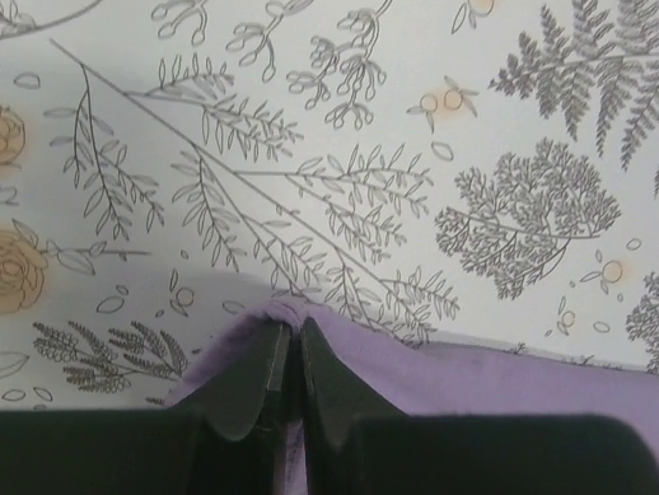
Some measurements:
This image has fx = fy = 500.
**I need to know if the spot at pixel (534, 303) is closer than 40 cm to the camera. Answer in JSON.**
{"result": true}

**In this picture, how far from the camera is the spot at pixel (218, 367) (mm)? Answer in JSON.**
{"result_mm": 161}

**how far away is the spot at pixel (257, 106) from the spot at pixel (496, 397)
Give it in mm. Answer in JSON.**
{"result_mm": 136}

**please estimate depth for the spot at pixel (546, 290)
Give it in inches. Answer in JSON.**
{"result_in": 7.7}

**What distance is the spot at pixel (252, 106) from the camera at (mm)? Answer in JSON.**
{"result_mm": 158}

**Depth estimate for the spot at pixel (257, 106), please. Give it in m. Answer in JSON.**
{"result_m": 0.159}

